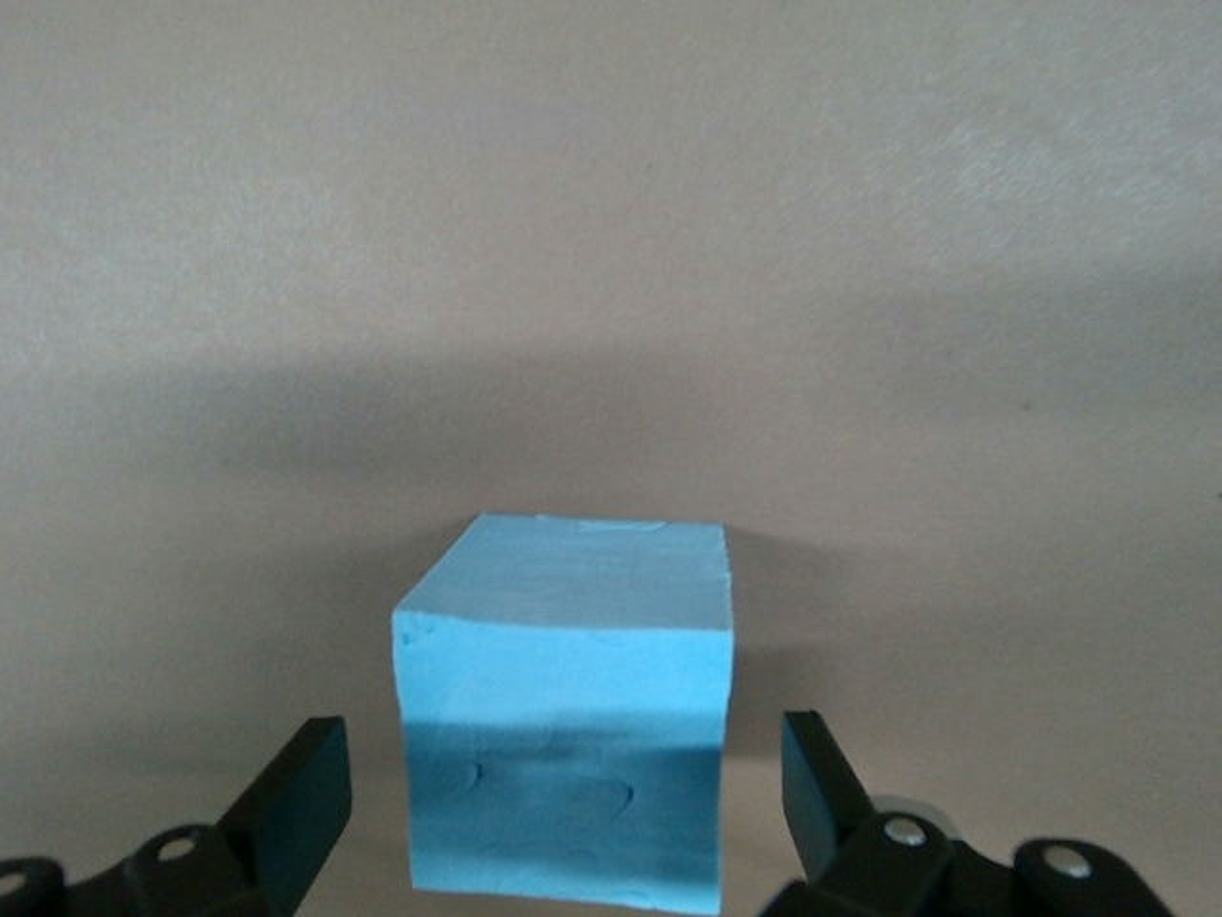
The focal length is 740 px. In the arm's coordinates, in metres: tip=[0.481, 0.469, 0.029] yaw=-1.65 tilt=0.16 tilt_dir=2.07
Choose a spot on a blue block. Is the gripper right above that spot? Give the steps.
Blue block: pixel (564, 709)
Going straight down, the gripper lands at: (567, 730)
Offset right in the image: about 0.006 m
Offset up in the image: about 0.025 m
Image right, in the arm's axes = (cos(yaw), sin(yaw)) = (cos(-1.65), sin(-1.65)) = (-0.079, -0.997)
Image up, in the arm's axes = (-sin(yaw), cos(yaw)) = (0.997, -0.079)
Move = offset right * image right + offset up * image up = 0.006 * (-0.079, -0.997) + 0.025 * (0.997, -0.079) = (0.024, -0.008) m
Goal = tip + move = (0.481, 0.469) + (0.024, -0.008) = (0.505, 0.461) m
Distance to move = sqrt(0.024^2 + (-0.008)^2) = 0.025 m
Lined up (within 0.02 m)? 0.025 >= 0.02, so no
